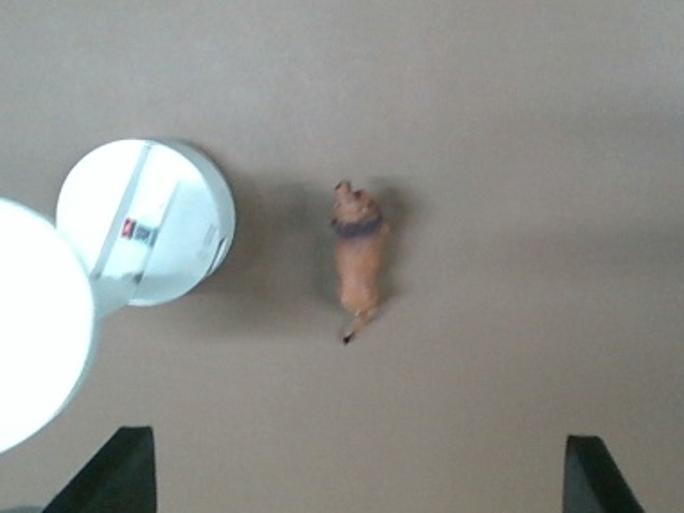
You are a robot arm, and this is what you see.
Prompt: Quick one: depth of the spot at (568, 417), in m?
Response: about 0.523 metres

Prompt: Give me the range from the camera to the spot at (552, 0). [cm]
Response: about 45.6 centimetres

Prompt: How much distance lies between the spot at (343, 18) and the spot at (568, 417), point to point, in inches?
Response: about 13.3 inches

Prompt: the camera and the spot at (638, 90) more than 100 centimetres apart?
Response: no

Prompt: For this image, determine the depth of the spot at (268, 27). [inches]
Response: about 19.2 inches

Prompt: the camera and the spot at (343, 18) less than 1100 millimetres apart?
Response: yes

